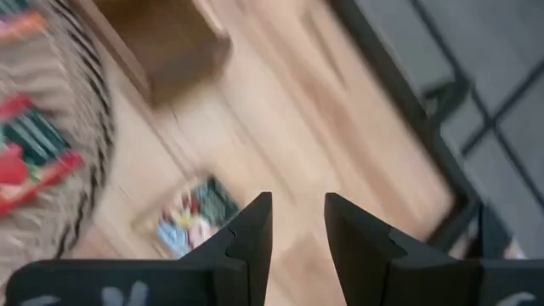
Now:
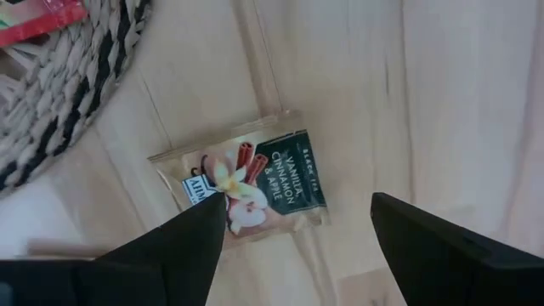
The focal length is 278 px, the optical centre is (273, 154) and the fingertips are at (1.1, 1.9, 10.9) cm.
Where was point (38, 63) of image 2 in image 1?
[57, 196]
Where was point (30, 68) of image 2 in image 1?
[53, 201]
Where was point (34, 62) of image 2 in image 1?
[56, 197]
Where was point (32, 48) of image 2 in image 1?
[54, 189]
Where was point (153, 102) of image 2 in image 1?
[123, 191]
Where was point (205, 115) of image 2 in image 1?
[154, 188]
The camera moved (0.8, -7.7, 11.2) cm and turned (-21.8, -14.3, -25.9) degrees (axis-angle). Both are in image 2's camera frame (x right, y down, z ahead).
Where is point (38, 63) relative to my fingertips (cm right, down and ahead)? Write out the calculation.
In image 1: (57, 196)
Lens distortion: small
Corrected for the turn = (57, 196) rotated by (21.8, 14.3, 25.9) degrees = (165, 15)
Parallax in x = 165 - 38 = 127 px
Pixels from centre = 165 - 273 = -108 px
Depth = (focal length * move right - pixels from centre * move ahead) / parallax = (278 * 0.8 - (-108) * 11.2) / 127 = (222.4 - (-1209.6)) / 127 = 1432 / 127 = 11.3 cm
Right of the camera: about -9.7 cm
Down from the camera: about -3.8 cm
From the fingertips = (right, down, depth) - fingertips = (-9.7, -3.8, 11.3) - (1.1, 1.9, 10.9) = (-10.8, -5.7, 0.4) cm
Between the fingers? no
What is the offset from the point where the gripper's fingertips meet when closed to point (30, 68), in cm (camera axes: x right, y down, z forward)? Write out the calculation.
In image 1: (53, 201)
Lens distortion: small
Corrected for the turn = (53, 201) rotated by (21.8, 14.3, 25.9) degrees = (161, 19)
Parallax in x = 161 - 30 = 131 px
Pixels from centre = 161 - 273 = -112 px
Depth = (focal length * move right - pixels from centre * move ahead) / parallax = (278 * 0.8 - (-112) * 11.2) / 131 = (222.4 - (-1254.4)) / 131 = 1476.8 / 131 = 11.3 cm
Right of the camera: about -10.1 cm
Down from the camera: about -3.5 cm
From the fingertips = (right, down, depth) - fingertips = (-10.1, -3.5, 11.3) - (1.1, 1.9, 10.9) = (-11.2, -5.4, 0.4) cm
Between the fingers? no
